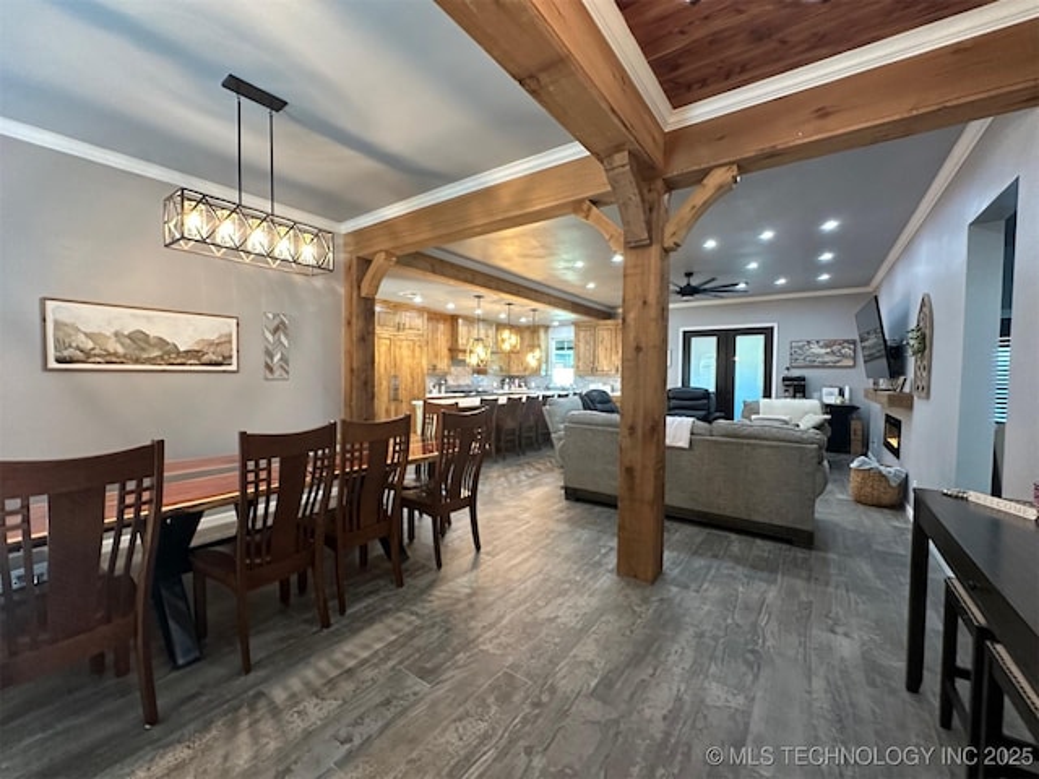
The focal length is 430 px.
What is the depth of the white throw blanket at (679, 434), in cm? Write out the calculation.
Endpoints: (679, 416), (679, 448)
True size: about 28.0 cm
Size in pixels = 448 - 416 = 32 px
Depth = focal length * true size / size in pixels = 430 * 28.0 / 32 = 376.2 cm
